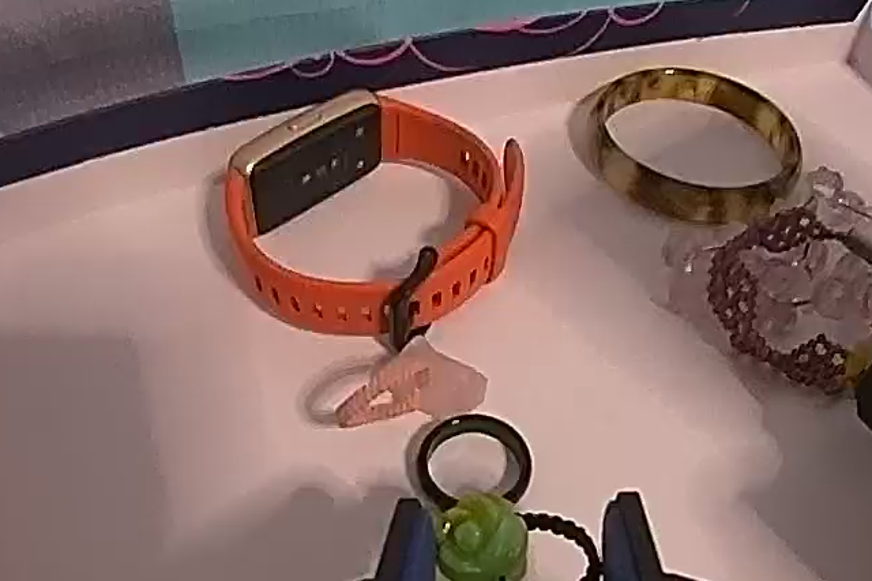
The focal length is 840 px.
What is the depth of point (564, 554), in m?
0.153
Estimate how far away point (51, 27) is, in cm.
22.4
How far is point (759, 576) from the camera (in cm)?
15.2
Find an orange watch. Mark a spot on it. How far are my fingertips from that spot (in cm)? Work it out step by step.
Where the fingertips would meet: at (511, 526), depth: about 13.1 cm
Orange watch: at (330, 143), depth: about 19.9 cm
Ahead = object depth - fingertip depth = 19.9 - 13.1 = 6.8 cm
Right of the fingertips: about -4.5 cm
Down from the fingertips: about -7.5 cm
Total distance = sqrt(ahead^2 + right^2 + down^2) = sqrt(6.8^2 + (-4.5)^2 + (-7.5)^2) = 11.1 cm
